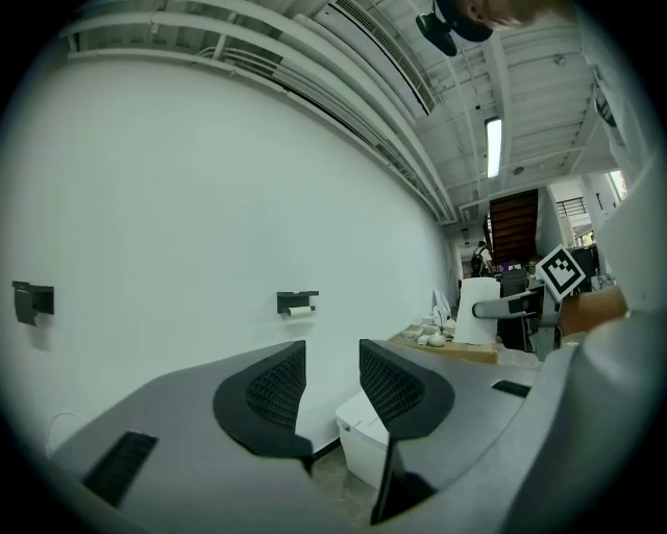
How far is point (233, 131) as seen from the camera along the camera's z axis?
61.2cm

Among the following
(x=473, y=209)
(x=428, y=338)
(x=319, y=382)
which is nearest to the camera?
(x=319, y=382)

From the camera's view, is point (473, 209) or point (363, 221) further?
point (473, 209)

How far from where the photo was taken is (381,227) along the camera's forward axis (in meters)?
1.441

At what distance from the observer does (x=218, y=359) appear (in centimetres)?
48.7

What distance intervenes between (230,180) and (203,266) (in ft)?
1.345

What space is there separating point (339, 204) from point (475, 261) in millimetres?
3542

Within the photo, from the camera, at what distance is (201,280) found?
497 mm

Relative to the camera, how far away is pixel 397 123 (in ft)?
3.655

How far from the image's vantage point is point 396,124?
1.146 meters

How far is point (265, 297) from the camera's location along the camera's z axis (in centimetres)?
65.8

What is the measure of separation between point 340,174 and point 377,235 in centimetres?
60.6

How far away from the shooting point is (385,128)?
3.873ft

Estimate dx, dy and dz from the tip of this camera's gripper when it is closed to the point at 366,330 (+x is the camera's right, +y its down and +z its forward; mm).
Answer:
(229, 426, 982)

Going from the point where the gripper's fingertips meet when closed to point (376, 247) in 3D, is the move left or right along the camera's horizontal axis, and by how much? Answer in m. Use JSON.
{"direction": "right", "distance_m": 0.361}

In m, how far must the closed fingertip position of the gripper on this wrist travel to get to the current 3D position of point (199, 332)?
0.657

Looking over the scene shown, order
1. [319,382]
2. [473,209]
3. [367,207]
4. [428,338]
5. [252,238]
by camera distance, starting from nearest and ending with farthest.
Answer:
[252,238]
[319,382]
[428,338]
[367,207]
[473,209]

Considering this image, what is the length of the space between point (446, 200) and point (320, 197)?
9.149 feet

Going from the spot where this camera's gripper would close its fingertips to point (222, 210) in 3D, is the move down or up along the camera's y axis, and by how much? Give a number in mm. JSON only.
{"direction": "up", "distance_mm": 290}

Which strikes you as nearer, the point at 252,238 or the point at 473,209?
the point at 252,238

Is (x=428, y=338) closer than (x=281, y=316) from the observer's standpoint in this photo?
No

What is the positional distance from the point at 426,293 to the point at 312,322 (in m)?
2.030

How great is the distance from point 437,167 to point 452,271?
11.362ft

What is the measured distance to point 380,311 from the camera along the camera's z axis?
1.246 metres

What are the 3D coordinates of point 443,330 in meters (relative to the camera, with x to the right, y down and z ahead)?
(0.989, 0.591, 1.196)

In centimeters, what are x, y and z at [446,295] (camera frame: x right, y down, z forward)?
(270.6, 74.2, 327.9)

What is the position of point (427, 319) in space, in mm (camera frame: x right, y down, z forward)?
(1068, 624, 1584)
